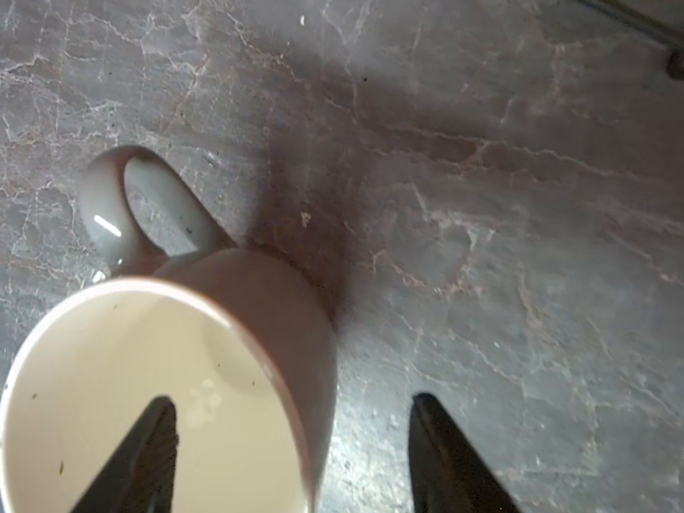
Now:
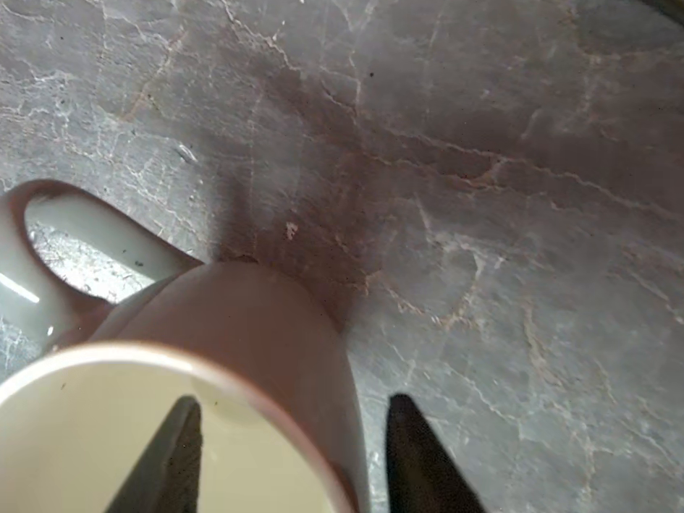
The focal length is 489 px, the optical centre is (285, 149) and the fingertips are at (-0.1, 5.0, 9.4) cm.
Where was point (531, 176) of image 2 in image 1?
[512, 155]
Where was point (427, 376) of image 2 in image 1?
[434, 343]
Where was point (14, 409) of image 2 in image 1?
[74, 325]
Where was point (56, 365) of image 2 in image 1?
[113, 288]
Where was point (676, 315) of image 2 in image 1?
[660, 272]
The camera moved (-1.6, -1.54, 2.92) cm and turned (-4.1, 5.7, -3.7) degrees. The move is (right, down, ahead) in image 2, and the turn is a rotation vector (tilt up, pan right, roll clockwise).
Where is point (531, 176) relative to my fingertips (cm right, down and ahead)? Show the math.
Same point in image 1: (512, 155)
Lens distortion: small
With the camera's turn undone = (512, 155) rotated by (4.1, -5.7, 3.7) degrees = (456, 133)
Parallax in x = 456 - 531 = -75 px
Pixels from centre = 456 - 285 = 171 px
Depth = (focal length * move right - pixels from centre * move ahead) / parallax = (489 * (-1.6) - 171 * 2.92) / (-75) = (-782.4 - 499.32) / (-75) = -1281.72 / (-75) = 17.1 cm
Right of the camera = (x - centre x) * depth / focal length = (531 - 285) * 17.1 / 489 = 8.6 cm
Down from the camera = (y - centre y) * depth / focal length = (176 - 149) * 17.1 / 489 = 0.9 cm
From the fingertips = (right, down, depth) - fingertips = (8.6, 0.9, 17.1) - (-0.1, 5.0, 9.4) = (8.7, -4.1, 7.7) cm
Between the fingers? no
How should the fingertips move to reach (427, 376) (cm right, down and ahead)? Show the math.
Same point in image 1: (434, 343)
Lens distortion: small
With the camera's turn undone = (434, 343) rotated by (4.1, -5.7, 3.7) degrees = (368, 307)
Parallax in y = 307 - 376 = -69 px
Pixels from centre = 307 - 149 = 158 px
Depth = (focal length * move down - pixels from centre * move ahead) / parallax = (489 * (-1.54) - 158 * 2.92) / (-69) = (-753.06 - 461.36) / (-69) = -1214.42 / (-69) = 17.6 cm
Right of the camera ≈ 5.1 cm
Down from the camera ≈ 7.6 cm
From the fingertips = (right, down, depth) - fingertips = (5.1, 7.6, 17.6) - (-0.1, 5.0, 9.4) = (5.2, 2.6, 8.2) cm
Between the fingers? no
